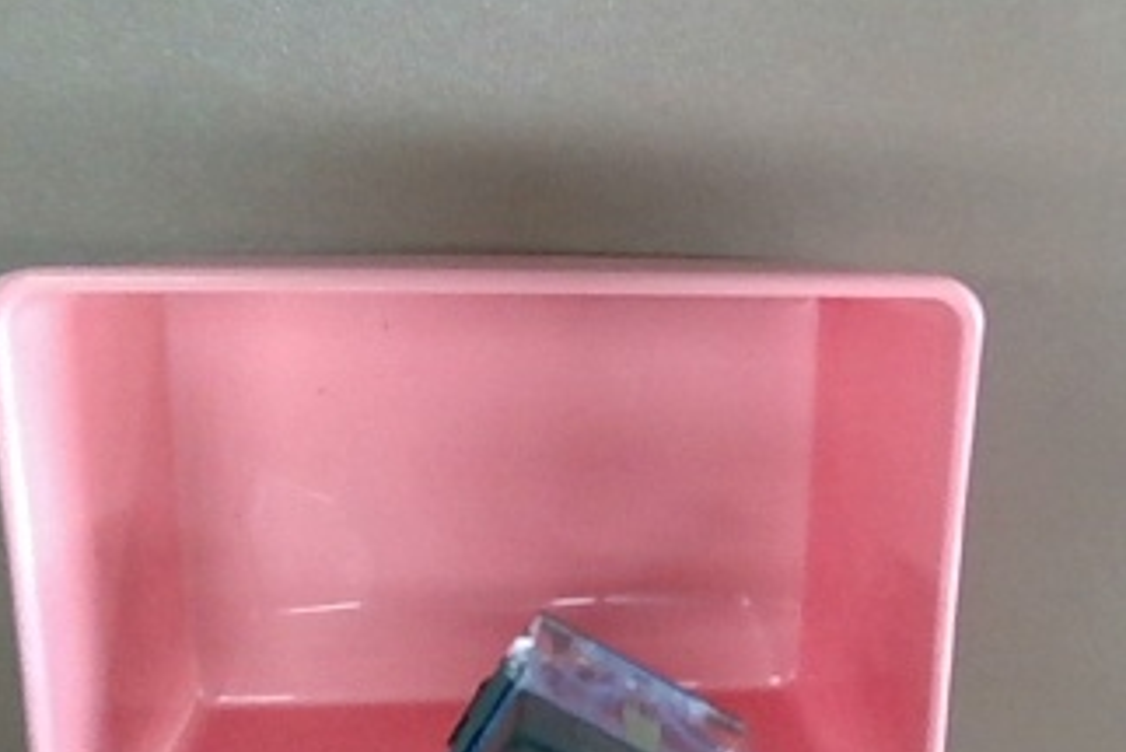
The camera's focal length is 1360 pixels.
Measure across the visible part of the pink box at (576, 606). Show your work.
Physical size: about 14.3 cm
Opposite edges: (15, 612), (955, 602)
Size in the image = sqrt((955 - 15)^2 + (612 - 602)^2) = 940 px
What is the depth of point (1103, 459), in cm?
29.6
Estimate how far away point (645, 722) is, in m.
0.17
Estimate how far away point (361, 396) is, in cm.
26.7
